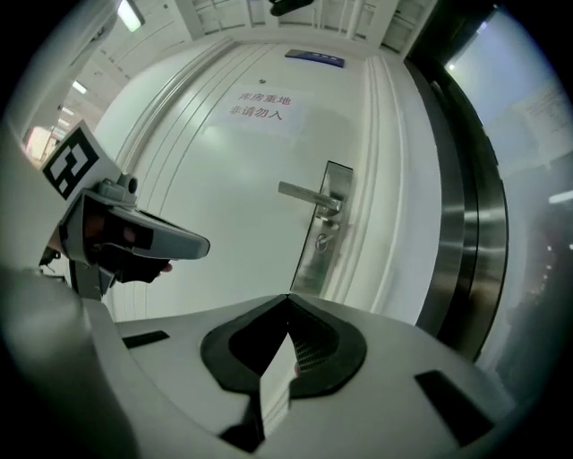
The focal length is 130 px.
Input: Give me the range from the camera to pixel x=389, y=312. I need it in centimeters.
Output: About 24.8 cm.
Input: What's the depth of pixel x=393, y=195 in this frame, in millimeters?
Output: About 263 mm.
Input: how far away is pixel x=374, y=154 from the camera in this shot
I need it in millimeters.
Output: About 287 mm.
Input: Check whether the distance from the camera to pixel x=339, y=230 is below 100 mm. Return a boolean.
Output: False
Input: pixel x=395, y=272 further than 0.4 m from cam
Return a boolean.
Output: False
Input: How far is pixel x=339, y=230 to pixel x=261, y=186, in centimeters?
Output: About 21.2 cm.
